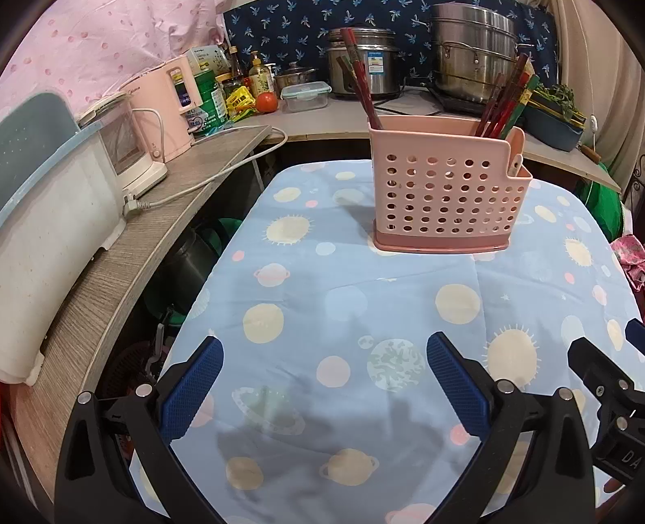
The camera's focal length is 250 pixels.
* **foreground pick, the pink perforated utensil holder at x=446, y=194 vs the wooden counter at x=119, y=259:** The pink perforated utensil holder
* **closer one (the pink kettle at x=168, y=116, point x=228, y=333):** Point x=228, y=333
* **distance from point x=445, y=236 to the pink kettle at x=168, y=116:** 61.0 centimetres
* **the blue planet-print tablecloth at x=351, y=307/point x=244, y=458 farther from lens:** The blue planet-print tablecloth at x=351, y=307
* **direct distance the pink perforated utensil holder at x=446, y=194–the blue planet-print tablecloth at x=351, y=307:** 15.1 centimetres
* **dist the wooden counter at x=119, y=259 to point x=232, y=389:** 23.6 centimetres
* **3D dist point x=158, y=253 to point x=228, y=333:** 13.5 centimetres
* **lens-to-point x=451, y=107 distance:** 54.3 centimetres
